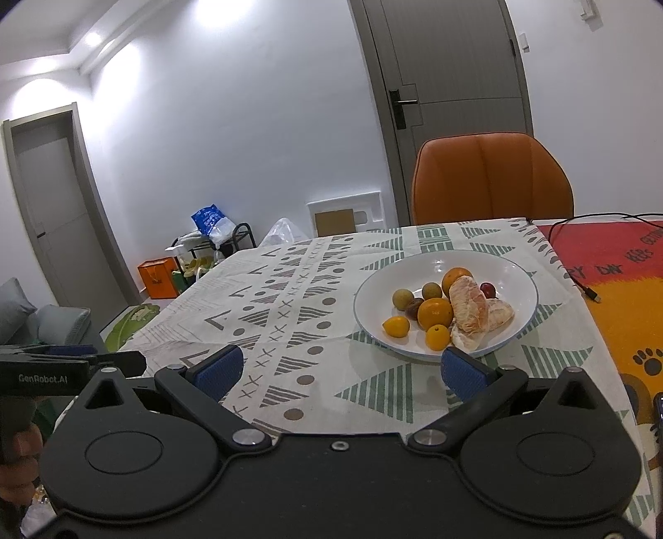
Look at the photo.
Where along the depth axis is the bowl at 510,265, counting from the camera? 0.34 m
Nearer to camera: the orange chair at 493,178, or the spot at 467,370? the spot at 467,370
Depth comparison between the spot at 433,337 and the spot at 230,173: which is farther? the spot at 230,173
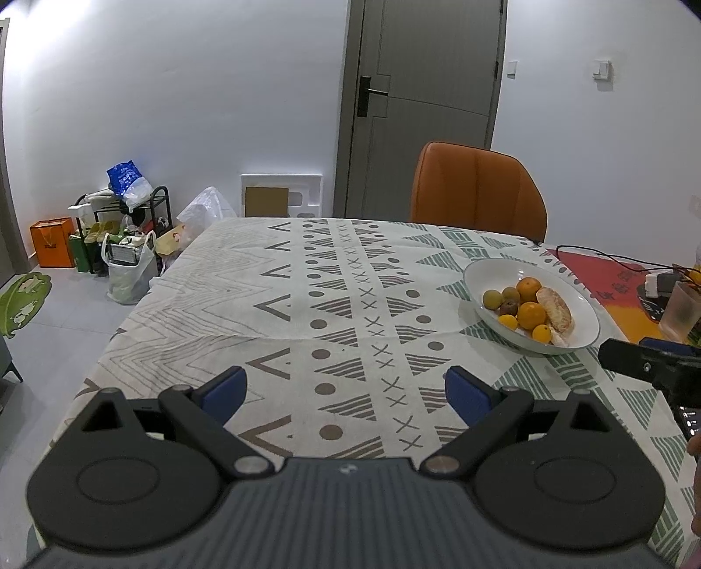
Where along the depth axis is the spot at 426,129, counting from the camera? 1.61 m
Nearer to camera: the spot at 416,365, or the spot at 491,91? the spot at 416,365
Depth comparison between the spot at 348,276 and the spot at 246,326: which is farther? the spot at 348,276
